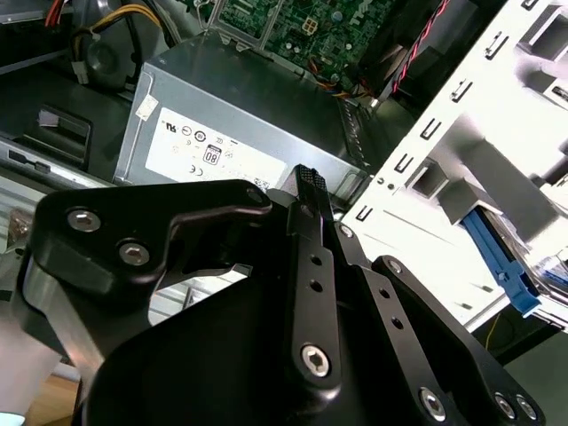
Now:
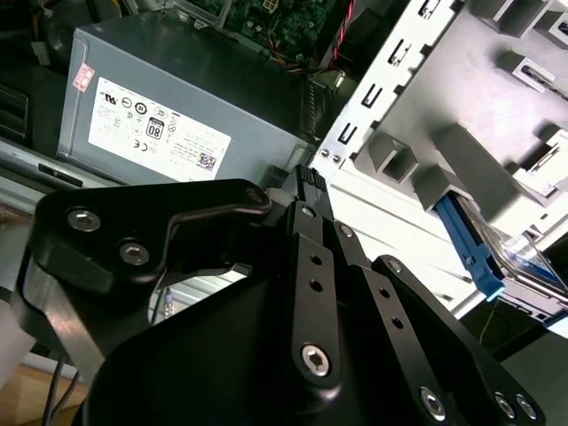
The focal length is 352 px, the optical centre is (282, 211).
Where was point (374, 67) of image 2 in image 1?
[435, 102]
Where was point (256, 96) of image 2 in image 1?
[306, 121]
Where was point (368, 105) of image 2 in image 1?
[426, 137]
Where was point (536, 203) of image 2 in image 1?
out of view
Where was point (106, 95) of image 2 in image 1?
[168, 124]
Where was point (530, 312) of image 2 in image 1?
[562, 327]
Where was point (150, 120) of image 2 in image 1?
[208, 147]
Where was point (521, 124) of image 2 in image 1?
[549, 141]
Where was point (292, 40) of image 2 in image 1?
[328, 60]
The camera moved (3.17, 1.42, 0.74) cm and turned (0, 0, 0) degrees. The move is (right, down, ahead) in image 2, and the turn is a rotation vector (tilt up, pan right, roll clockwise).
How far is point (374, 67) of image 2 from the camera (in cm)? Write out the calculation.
Same point in image 1: (435, 102)
Lens distortion: small
Without the rotation = (435, 102) rotated by (0, 0, 0) degrees = (435, 102)
Shift in x = 435 - 374 = 61 px
Pixels from centre = 435 - 282 = 153 px
Depth = (focal length * move right - pixels from centre * move ahead) / shift = (352 * 3.17 - 153 * 0.74) / 61 = (1115.84 - 113.22) / 61 = 1002.62 / 61 = 16.4 cm
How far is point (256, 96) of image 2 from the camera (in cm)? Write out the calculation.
Same point in image 1: (306, 121)
Lens distortion: small
Without the rotation = (306, 121) rotated by (0, 0, 0) degrees = (306, 121)
Shift in x = 306 - 256 = 50 px
Pixels from centre = 306 - 282 = 24 px
Depth = (focal length * move right - pixels from centre * move ahead) / shift = (352 * 3.17 - 24 * 0.74) / 50 = (1115.84 - 17.76) / 50 = 1098.08 / 50 = 22.0 cm
